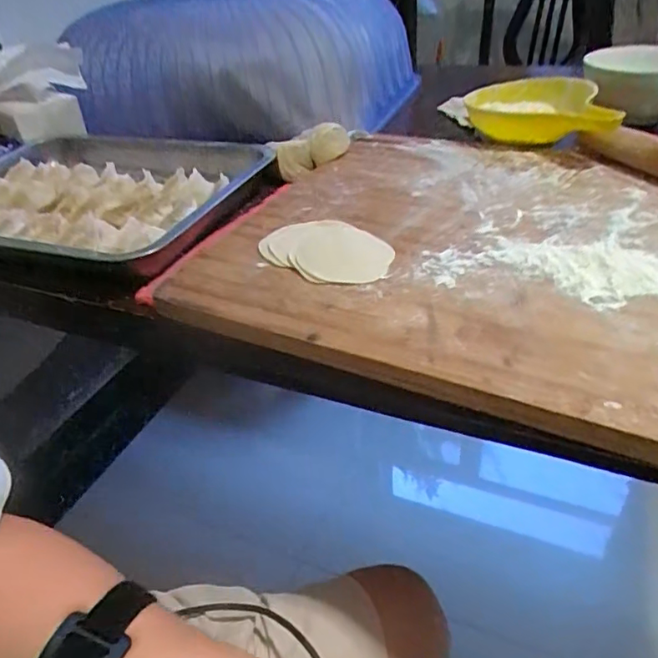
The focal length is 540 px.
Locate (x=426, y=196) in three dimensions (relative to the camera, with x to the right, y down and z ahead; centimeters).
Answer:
(9.3, -12.7, 51.6)

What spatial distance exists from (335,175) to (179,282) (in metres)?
0.235

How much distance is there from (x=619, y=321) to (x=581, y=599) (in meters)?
1.045

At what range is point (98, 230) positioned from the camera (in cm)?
50.4

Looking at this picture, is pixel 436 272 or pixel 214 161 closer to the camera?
pixel 436 272

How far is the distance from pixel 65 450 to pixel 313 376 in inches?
44.96

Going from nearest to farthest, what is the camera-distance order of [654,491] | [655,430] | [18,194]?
[655,430] < [18,194] < [654,491]

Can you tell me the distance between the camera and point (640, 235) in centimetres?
42.2

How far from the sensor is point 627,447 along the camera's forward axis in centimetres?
27.5

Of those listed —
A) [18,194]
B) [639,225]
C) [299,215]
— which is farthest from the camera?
[18,194]

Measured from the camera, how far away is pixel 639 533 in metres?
1.098

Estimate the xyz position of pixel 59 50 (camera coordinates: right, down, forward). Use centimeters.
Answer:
(-38.8, -40.1, 77.5)

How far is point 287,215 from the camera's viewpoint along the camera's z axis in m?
0.503

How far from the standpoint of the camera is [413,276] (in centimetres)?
40.2

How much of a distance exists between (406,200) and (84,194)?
0.348 meters

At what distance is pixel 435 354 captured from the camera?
32.8 centimetres

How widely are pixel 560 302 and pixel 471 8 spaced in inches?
63.31

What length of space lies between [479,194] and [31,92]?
0.692m

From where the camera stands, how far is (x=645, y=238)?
41.6 cm

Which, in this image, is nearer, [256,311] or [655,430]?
[655,430]

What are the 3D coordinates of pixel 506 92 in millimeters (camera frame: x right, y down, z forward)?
(223, -297, 676)

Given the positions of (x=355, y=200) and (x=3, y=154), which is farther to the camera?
(x=3, y=154)

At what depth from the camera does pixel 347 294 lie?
38.9 centimetres
